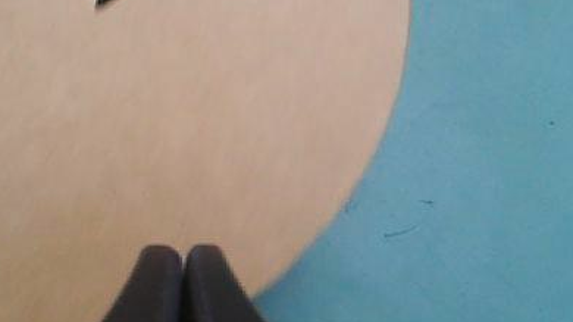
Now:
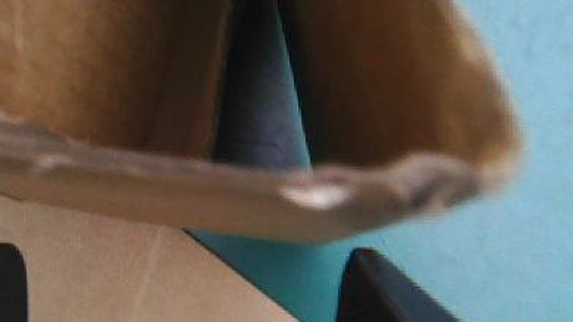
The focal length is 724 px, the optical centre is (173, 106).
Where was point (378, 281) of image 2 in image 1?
on the gripper
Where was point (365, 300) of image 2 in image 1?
on the gripper
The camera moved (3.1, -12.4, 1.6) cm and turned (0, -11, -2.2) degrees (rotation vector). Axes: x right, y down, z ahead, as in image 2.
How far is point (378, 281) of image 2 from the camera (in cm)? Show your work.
Match in image 1: it moves with the camera, so can't triangulate
Estimated depth ~ 10.5 cm
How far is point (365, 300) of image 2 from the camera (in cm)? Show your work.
Match in image 1: it moves with the camera, so can't triangulate
Estimated depth ~ 10.6 cm
